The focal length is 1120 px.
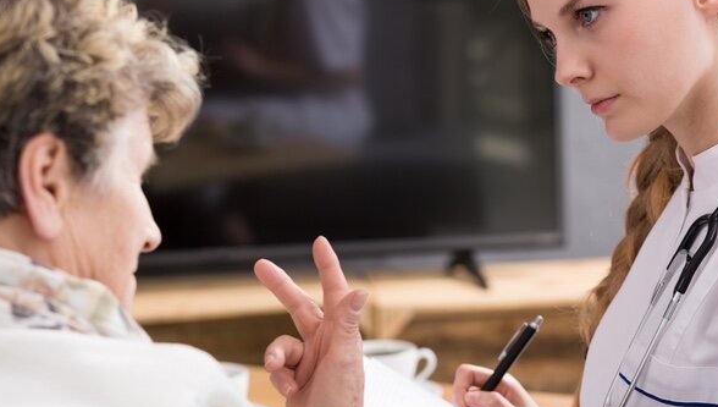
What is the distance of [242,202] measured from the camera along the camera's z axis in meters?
3.00

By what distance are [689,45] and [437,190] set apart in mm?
1828

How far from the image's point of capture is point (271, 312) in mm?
2870

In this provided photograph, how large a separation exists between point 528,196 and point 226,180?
857 millimetres

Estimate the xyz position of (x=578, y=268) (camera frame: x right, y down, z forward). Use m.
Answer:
(0.63, 0.19, 3.20)

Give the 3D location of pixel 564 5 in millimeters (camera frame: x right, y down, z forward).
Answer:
(242, -233, 1308)

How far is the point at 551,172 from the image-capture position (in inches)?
125

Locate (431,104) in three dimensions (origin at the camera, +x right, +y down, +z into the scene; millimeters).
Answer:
(201, -274, 3083)

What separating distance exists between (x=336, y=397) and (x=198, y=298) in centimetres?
185

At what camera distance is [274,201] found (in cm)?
302

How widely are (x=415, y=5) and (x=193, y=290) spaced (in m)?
0.98

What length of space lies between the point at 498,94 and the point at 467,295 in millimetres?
584

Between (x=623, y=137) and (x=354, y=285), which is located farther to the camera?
(x=354, y=285)

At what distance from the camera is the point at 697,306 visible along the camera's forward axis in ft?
3.93

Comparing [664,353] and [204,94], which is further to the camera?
[204,94]

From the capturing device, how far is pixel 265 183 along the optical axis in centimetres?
300

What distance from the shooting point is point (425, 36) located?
9.98ft

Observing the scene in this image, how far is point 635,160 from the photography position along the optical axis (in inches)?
64.3

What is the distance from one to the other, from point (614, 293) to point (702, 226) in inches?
11.9

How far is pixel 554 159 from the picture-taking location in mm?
3171

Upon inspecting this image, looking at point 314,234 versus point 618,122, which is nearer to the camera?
point 618,122
